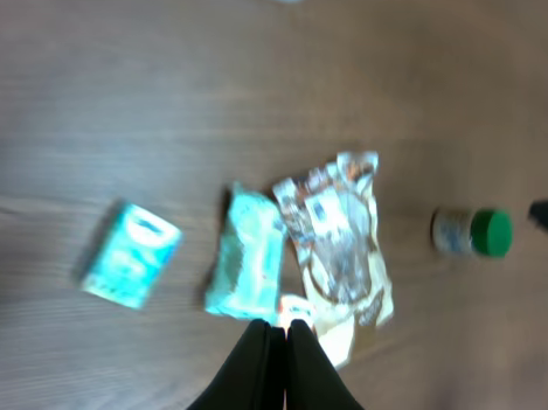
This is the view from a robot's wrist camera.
- From the image, estimate how long the teal packet @ (x=138, y=248) really is.
- 7.0 cm
- Which is closer to where the photo was taken from, the teal packet @ (x=138, y=248) or the green Knorr lid?
- the teal packet
- More than 6.3 cm wide: is that true of the teal packet @ (x=138, y=248)? (Y/N)
- N
- Estimate how far the green Knorr lid @ (x=492, y=221) lies from the teal packet @ (x=138, y=248) in the physical scene.
- 43.0 cm
